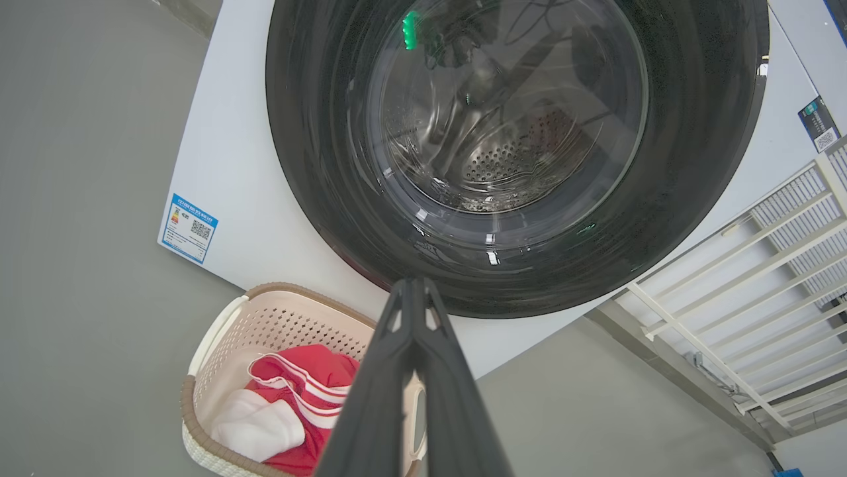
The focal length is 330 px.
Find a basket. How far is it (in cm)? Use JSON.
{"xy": [218, 331], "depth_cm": 33.9}
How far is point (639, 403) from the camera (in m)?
1.13
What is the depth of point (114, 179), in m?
0.52
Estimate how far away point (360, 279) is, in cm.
46.7
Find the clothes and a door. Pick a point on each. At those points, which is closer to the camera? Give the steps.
Clothes: pixel (297, 370), depth ≈ 39.0 cm
Door: pixel (317, 165), depth ≈ 34.8 cm
Comparison: 34.8 < 39.0
Answer: door
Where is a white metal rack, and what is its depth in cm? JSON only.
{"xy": [761, 265], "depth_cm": 114.5}
